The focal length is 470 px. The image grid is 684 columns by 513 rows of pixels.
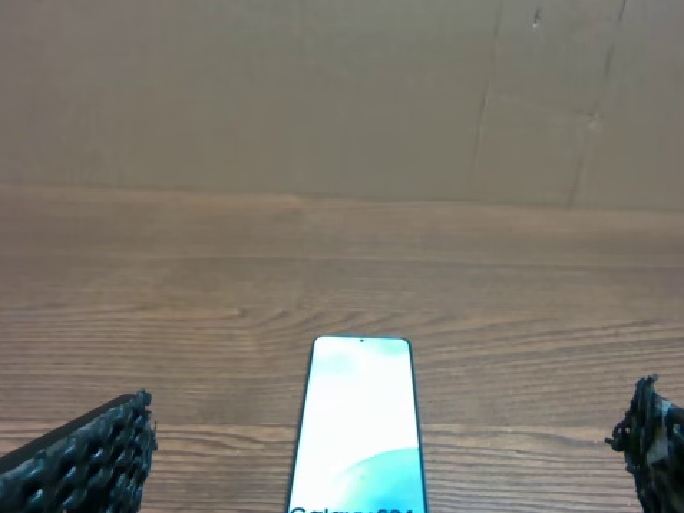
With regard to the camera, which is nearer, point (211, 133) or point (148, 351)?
point (148, 351)

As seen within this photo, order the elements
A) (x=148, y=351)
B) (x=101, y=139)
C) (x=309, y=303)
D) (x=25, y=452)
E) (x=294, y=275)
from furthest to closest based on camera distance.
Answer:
(x=101, y=139) > (x=294, y=275) > (x=309, y=303) > (x=148, y=351) > (x=25, y=452)

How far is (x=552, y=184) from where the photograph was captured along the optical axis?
60.0cm

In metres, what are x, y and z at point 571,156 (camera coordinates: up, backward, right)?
(0.129, -0.582, 0.297)

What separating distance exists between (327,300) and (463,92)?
0.31m

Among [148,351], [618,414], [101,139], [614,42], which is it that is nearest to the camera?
[618,414]

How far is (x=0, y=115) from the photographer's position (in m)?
0.58

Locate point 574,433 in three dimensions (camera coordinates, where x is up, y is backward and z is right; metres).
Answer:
(-0.116, -0.292, 0.152)

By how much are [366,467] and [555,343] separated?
19.9 cm

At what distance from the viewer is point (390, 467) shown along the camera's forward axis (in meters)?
0.26

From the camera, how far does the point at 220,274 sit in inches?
17.55

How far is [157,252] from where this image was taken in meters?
0.48

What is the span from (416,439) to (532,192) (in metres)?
0.44

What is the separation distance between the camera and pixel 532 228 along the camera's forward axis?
0.55 metres

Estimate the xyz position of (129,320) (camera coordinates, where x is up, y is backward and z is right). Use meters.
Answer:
(-0.051, -0.385, -0.169)

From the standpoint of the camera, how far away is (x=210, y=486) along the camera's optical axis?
26.1 centimetres

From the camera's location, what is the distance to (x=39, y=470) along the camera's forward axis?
0.07 meters

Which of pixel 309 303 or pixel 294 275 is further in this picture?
pixel 294 275

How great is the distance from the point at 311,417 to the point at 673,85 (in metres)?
0.58

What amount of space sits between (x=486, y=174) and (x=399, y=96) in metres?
0.15

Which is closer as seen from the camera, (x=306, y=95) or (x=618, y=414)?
(x=618, y=414)

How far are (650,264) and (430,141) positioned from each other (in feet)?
0.94

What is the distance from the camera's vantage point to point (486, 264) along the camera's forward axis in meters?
0.47
